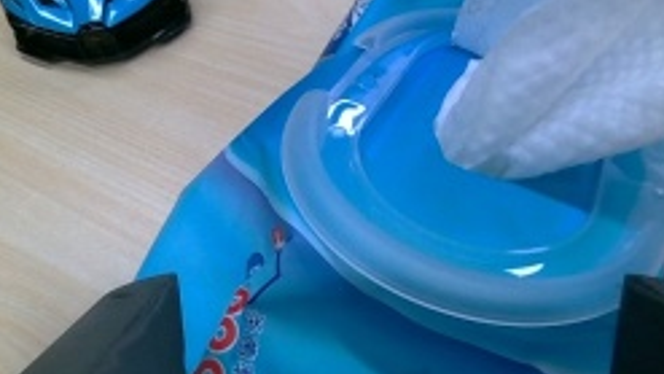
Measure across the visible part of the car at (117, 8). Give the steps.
True size: about 6.4 cm
Opposite edges: (4, 8), (189, 8)
Apparent size = 189 - 4 = 185 px
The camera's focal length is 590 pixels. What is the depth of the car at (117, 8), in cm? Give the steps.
Depth = focal length * true size / apparent size = 590 * 6.4 / 185 = 20.4 cm
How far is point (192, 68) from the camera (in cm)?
21.7
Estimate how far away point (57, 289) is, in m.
0.177
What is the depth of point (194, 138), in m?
0.201
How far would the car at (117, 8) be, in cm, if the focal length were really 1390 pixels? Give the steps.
Depth = focal length * true size / apparent size = 1390 * 6.4 / 185 = 48.1 cm
